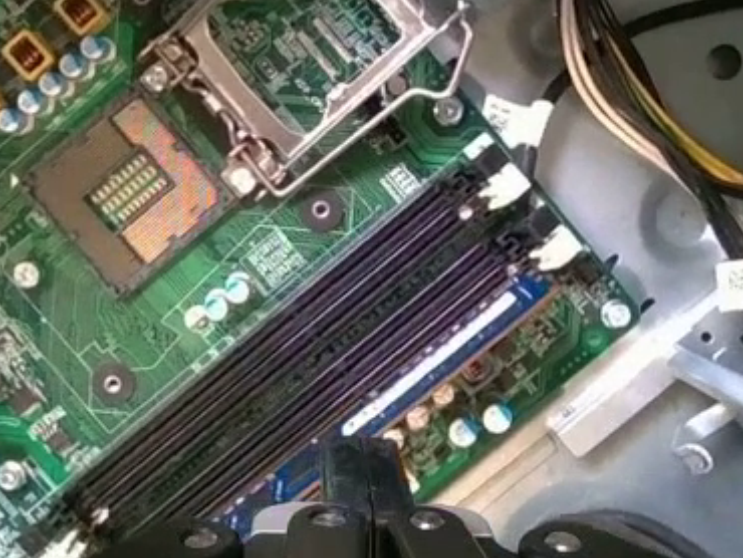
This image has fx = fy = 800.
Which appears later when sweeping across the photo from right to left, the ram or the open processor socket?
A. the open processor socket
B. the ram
A
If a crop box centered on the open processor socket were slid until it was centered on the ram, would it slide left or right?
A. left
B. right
B
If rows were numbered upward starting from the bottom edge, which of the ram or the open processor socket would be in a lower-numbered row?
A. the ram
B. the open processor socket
A
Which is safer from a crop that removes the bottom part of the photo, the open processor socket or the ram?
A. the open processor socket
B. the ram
A
